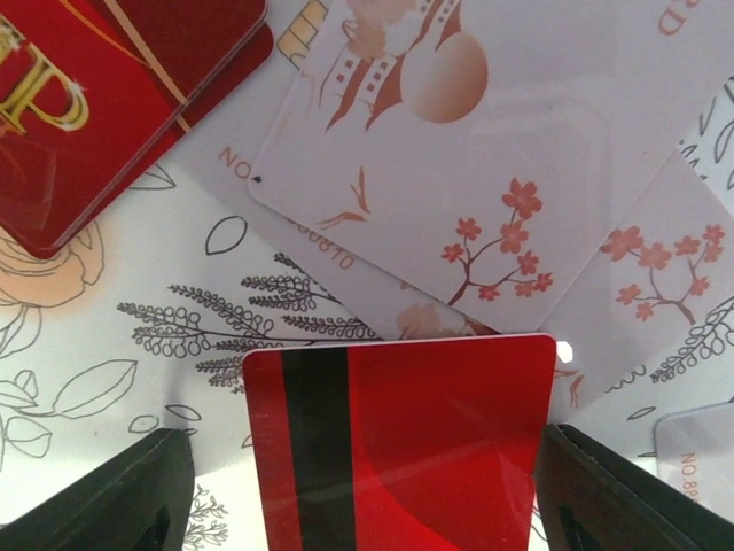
Treated as a south-up map, would the red card at (398,425) lie to the north of the pale card at (493,114)?
[A] no [B] yes
[B] yes
Tearing strips off a print of this image starting at its top, which of the pale card at (493,114) or the red card at (398,425) is torn away first?
[A] the pale card [B] the red card
[A] the pale card
